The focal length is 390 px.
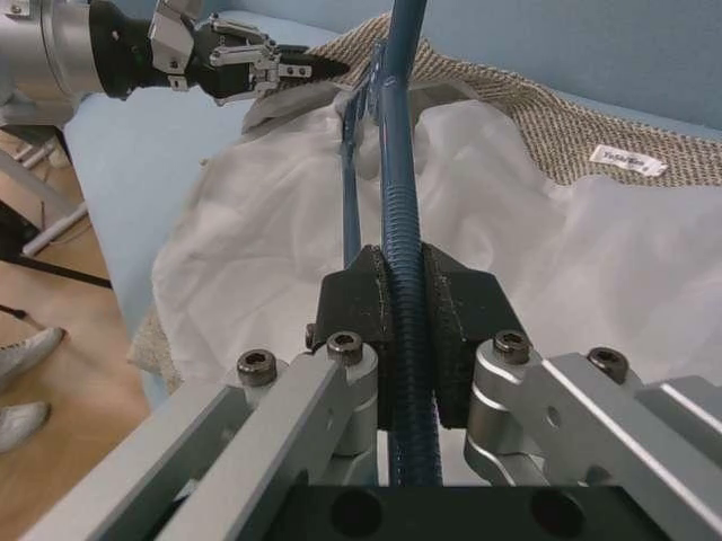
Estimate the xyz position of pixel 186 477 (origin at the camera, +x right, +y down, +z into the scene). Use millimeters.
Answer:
(-28, 37, 64)

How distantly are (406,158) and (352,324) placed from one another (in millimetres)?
74

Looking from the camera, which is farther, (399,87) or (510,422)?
(399,87)

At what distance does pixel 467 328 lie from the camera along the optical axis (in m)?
0.092

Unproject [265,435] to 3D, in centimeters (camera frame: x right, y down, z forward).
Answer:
(-1.5, 2.8, 6.1)

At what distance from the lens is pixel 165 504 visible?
0.059 metres

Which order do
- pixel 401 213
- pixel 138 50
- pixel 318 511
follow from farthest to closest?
pixel 138 50
pixel 401 213
pixel 318 511

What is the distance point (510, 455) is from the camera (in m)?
0.088

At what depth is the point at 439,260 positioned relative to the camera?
11.9cm

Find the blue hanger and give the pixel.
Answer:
(396, 135)

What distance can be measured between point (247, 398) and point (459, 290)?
2.35 inches

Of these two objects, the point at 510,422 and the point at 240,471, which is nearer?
the point at 240,471

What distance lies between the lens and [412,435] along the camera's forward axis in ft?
0.334

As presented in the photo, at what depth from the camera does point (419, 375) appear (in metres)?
0.109

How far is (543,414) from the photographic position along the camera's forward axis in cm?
7.4

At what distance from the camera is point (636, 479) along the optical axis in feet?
0.180

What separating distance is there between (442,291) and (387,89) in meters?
0.095
